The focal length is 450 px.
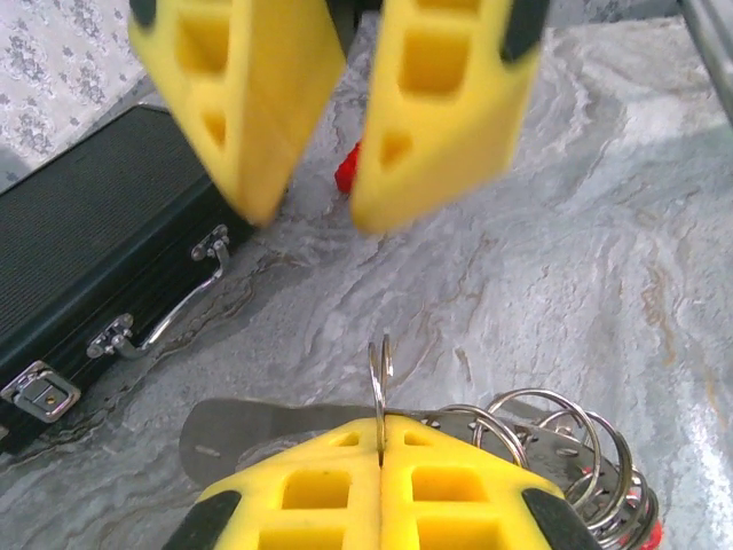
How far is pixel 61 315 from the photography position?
276 millimetres

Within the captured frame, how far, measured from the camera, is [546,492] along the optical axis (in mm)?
63

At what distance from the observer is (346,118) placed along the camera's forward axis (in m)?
0.49

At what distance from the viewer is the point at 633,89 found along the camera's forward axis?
1.392 feet

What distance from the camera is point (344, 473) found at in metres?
0.07

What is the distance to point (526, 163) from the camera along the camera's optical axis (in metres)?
0.39

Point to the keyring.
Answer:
[380, 379]

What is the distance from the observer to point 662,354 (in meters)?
0.26

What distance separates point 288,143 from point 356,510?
0.07 metres

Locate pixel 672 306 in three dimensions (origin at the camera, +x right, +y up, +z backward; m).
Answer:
(0.185, -0.019, -0.273)

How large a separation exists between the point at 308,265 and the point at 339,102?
249 mm

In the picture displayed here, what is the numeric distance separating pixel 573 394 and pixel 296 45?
9.17 inches

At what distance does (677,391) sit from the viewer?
0.791ft

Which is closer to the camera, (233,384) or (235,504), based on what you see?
(235,504)

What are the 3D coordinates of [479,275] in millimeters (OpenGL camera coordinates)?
(76, 0, -318)

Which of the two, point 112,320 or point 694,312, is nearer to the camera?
point 694,312

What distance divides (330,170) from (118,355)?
24.0 centimetres

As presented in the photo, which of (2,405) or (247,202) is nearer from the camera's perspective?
(247,202)
